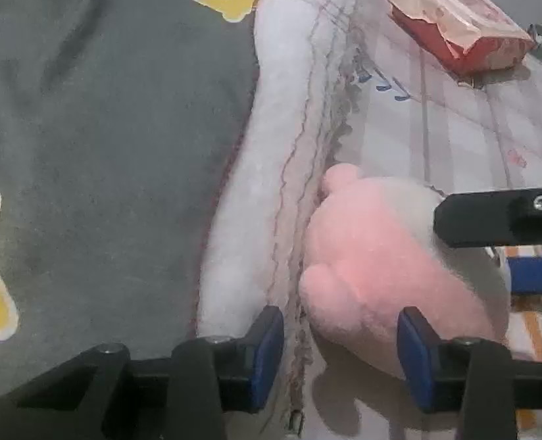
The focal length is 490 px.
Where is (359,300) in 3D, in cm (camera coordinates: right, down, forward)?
(2.9, 2.7, 15.9)

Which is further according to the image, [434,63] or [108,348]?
[434,63]

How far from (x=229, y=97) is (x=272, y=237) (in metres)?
0.064

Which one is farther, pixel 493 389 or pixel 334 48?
pixel 334 48

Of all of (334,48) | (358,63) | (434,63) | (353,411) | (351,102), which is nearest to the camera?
(353,411)

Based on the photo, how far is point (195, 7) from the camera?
0.259 m

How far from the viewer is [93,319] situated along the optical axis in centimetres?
12.3

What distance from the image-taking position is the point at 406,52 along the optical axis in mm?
438

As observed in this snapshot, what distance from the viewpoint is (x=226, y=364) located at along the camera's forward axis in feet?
0.337

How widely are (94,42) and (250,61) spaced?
76 mm

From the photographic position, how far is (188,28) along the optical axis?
0.238m

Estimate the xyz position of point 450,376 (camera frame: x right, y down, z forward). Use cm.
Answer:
(3.7, 3.4, 9.5)

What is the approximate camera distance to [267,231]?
0.175 meters

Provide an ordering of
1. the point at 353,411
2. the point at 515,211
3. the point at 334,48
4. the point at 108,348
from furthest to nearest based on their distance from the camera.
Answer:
the point at 334,48
the point at 353,411
the point at 515,211
the point at 108,348

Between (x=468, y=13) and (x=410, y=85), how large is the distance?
0.137 meters

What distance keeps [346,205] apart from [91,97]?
0.107m

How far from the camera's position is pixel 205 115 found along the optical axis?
0.188 meters

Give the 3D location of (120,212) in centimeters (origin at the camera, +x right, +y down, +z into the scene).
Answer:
(-4.6, -0.2, 14.6)

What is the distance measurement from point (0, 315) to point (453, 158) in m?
0.326

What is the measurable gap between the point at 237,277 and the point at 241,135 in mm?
63

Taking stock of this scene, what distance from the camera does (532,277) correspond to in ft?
0.645

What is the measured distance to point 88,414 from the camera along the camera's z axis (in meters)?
0.073
